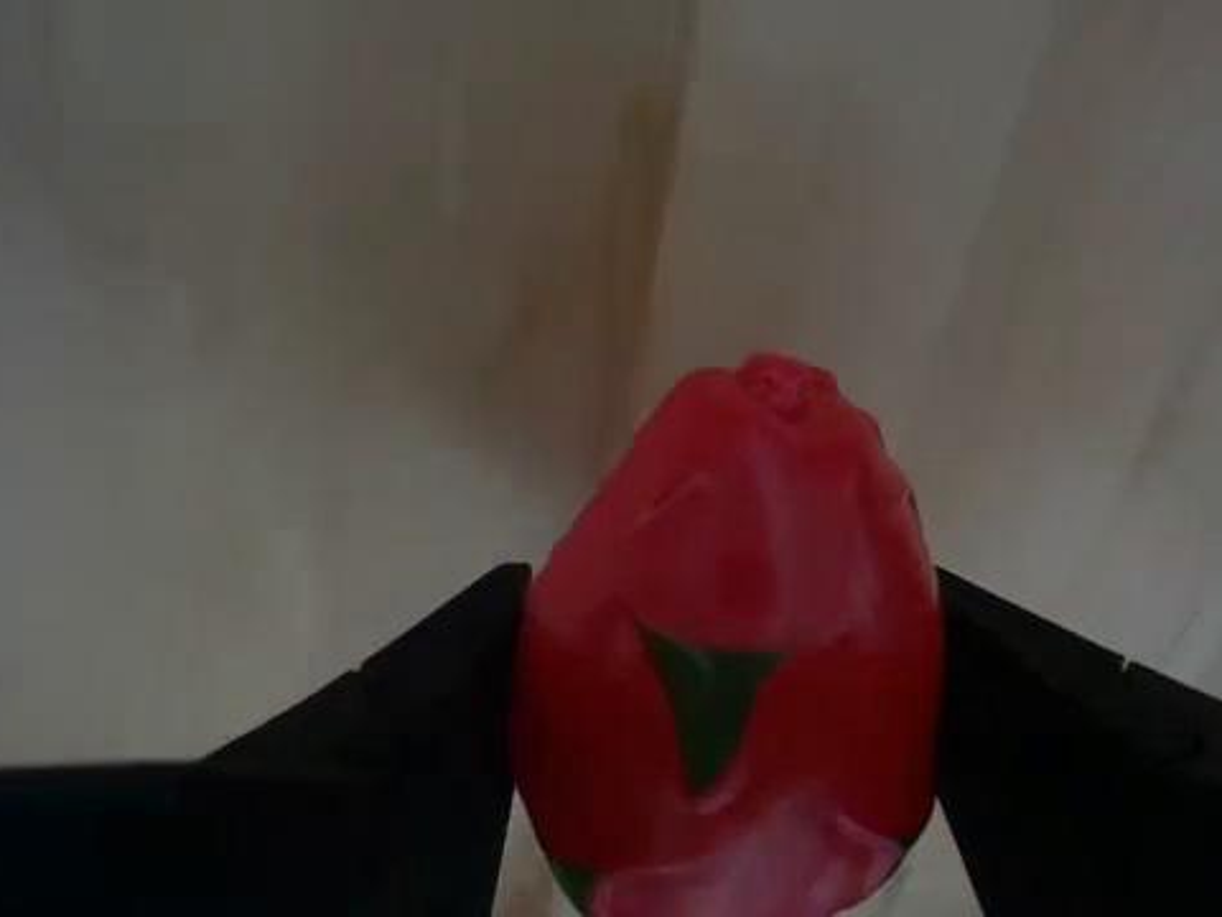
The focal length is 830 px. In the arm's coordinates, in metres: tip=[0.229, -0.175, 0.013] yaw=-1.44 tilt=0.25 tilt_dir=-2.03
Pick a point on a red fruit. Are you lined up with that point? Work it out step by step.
Red fruit: at (726, 666)
Going straight down, the gripper lands at: (716, 609)
Error right in the picture ≈ -0.009 m
Error up in the picture ≈ 0.018 m (as if seen from straight overhead; perspective puts the point's pixel below the landing spot)
Picture right, in the arm's axes = (cos(yaw), sin(yaw)) = (cos(-1.44), sin(-1.44)) = (0.130, -0.991)
Picture up, in the arm's axes = (-sin(yaw), cos(yaw)) = (0.991, 0.130)
Move = error right · picture right + error up · picture up = -0.009 · (0.130, -0.991) + 0.018 · (0.991, 0.130) = (0.017, 0.011) m
New position = tip + move = (0.229, -0.175) + (0.017, 0.011) = (0.246, -0.164) m
Length of the move = √(0.017² + 0.011²) = 0.02025 m
Lined up (within 0.02 m)? 0.02025 ≥ 0.02, so no
